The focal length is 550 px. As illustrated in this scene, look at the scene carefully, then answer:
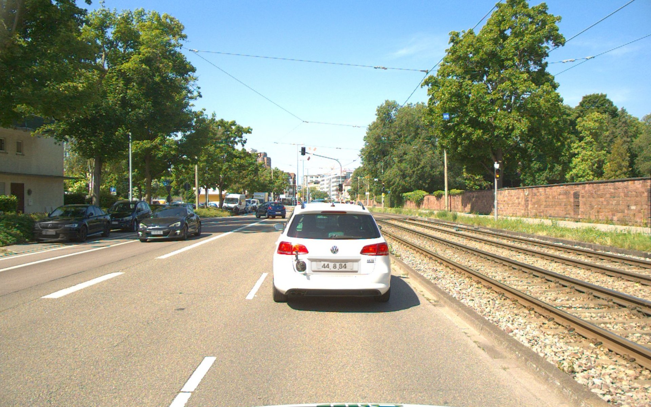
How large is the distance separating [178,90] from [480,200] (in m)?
27.8

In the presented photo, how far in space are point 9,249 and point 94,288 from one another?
1174 cm

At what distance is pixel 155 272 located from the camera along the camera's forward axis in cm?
1135

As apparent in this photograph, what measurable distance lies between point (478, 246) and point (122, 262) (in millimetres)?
11457

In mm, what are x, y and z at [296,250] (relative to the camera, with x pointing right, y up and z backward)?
(-453, -641, -7286)

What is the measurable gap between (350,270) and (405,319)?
923 millimetres

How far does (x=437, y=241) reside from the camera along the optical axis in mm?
20808

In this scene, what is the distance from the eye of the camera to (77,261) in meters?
14.1

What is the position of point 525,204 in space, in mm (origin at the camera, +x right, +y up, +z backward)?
(13565, -242, -38177)

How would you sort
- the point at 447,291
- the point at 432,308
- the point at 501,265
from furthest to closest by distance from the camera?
the point at 501,265 → the point at 447,291 → the point at 432,308

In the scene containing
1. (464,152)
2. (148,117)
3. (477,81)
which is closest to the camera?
(148,117)

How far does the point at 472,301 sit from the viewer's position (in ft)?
26.9

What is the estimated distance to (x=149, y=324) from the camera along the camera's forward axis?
662 centimetres

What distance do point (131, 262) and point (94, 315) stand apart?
6.59m

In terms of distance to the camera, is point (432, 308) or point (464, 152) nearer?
point (432, 308)

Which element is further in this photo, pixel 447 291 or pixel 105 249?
pixel 105 249

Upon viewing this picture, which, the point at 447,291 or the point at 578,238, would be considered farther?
the point at 578,238

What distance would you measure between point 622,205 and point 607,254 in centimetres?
1308

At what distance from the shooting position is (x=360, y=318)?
705 cm

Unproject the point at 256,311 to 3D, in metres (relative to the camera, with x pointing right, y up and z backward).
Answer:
(-1.01, -1.43, -7.42)

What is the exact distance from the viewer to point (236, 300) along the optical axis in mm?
8210

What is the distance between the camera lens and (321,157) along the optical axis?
52891 mm

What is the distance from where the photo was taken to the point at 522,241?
2053cm
